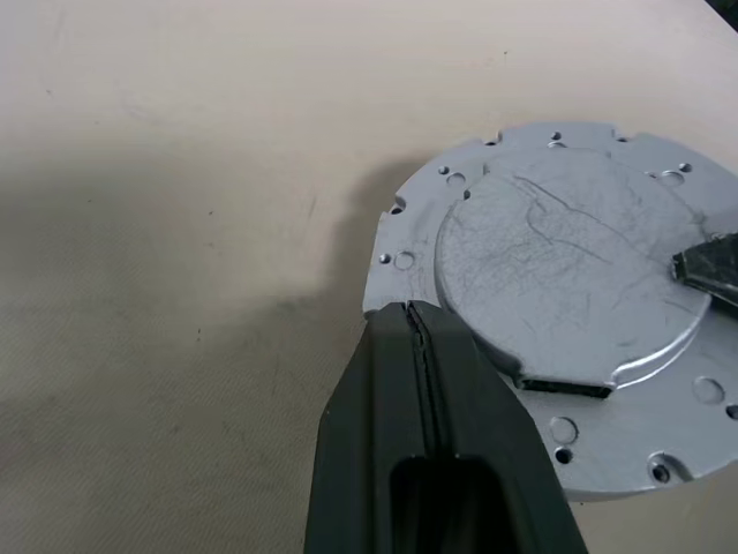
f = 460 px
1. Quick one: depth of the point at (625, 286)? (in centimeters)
9.8 centimeters
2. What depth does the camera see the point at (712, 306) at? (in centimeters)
9.6 centimeters
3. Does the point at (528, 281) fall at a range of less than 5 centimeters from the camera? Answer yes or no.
no
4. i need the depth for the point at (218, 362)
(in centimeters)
11.8 centimeters
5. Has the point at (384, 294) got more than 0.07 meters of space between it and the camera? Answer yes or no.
yes
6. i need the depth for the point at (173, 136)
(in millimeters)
161 millimeters
